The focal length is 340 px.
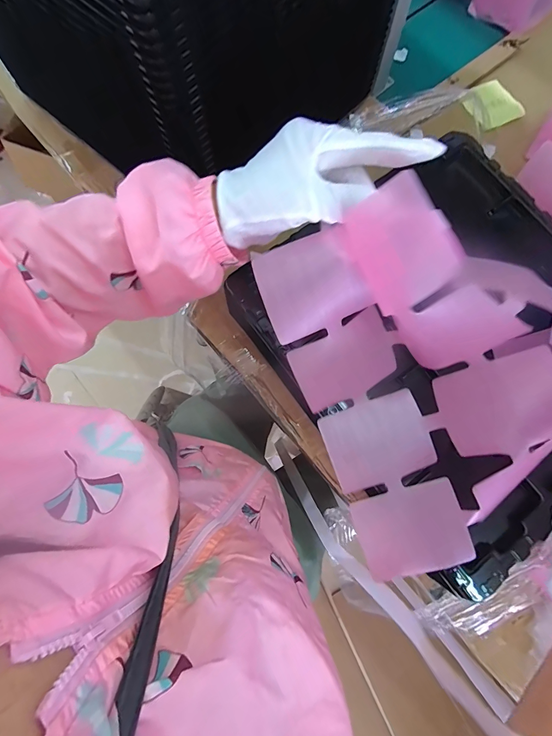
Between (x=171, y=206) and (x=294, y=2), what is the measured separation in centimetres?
23.1

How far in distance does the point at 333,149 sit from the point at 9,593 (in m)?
0.29

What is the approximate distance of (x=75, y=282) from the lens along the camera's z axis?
0.27 m

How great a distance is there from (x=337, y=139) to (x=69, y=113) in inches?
26.11

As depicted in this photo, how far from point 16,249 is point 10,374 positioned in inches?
3.74

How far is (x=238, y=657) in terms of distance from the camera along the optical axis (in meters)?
0.18

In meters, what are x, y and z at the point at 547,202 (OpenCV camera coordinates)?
(0.344, -0.210, 0.434)

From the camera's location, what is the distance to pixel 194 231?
0.24 metres

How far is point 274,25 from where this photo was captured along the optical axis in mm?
300

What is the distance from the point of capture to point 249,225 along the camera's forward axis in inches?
9.65

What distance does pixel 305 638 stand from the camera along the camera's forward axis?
0.22 metres

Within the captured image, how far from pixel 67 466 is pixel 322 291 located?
8.34 inches

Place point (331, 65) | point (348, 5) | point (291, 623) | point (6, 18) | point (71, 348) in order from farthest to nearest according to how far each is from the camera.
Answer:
point (6, 18) > point (331, 65) > point (348, 5) > point (71, 348) > point (291, 623)

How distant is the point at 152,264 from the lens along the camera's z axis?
250mm

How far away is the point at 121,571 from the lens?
18.8 cm

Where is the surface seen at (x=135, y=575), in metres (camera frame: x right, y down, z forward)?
(-0.085, 0.125, 0.207)

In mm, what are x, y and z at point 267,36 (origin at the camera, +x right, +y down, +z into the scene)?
(-7, -294, 304)

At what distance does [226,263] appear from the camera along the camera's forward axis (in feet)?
0.91

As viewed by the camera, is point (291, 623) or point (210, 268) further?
point (210, 268)

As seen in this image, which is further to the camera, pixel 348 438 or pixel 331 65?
pixel 331 65

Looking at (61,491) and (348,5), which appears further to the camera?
(348,5)

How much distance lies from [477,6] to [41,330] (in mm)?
808

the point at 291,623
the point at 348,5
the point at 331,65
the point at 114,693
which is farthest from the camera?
the point at 331,65
